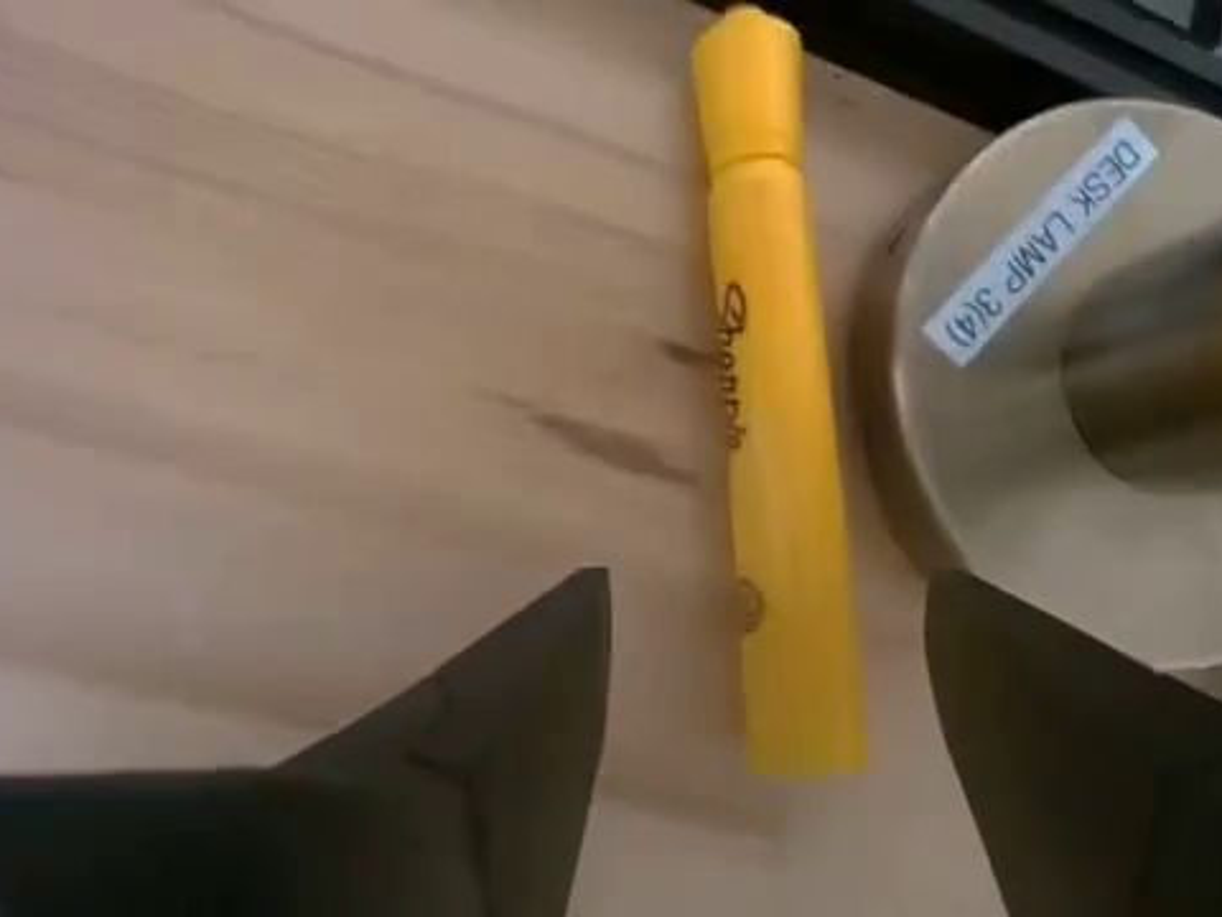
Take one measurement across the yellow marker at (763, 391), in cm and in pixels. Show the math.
True span ~ 1.7 cm
Edges: (725, 395), (831, 386)
Apparent span = sqrt((831 - 725)**2 + (395 - 386)**2) = 106 px
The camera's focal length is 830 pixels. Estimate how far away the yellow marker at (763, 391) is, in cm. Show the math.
Distance from the camera = focal length * true span / apparent span = 830 * 1.7 / 106 = 13.3 cm
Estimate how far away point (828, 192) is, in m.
0.16
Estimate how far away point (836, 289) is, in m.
0.16
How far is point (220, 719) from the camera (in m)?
0.12
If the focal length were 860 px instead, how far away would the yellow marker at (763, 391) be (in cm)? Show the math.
Distance from the camera = focal length * true span / apparent span = 860 * 1.7 / 106 = 13.8 cm
